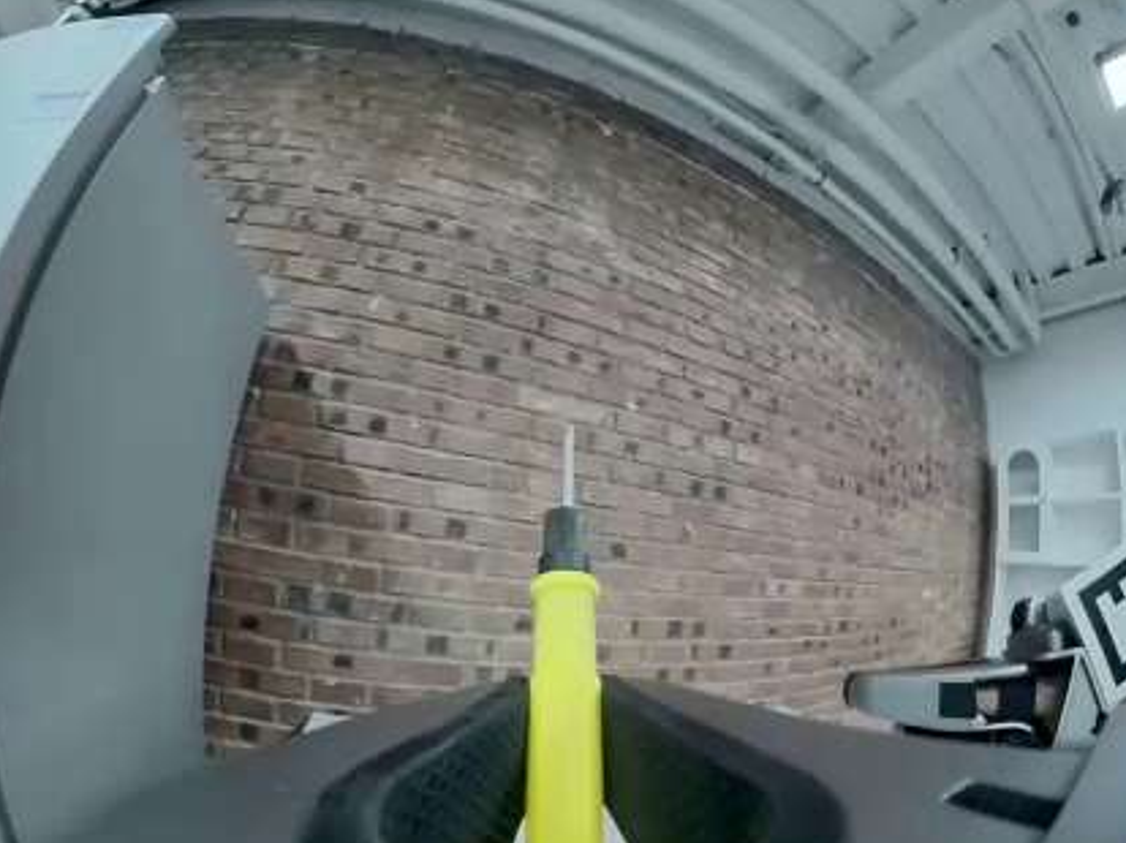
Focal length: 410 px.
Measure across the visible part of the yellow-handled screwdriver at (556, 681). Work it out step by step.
Real size ≈ 1.7 cm
Endpoints: (531, 681), (599, 681)
Size in pixels = 599 - 531 = 68 px
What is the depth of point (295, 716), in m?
0.65
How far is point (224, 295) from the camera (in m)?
0.45
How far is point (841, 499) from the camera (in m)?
1.16
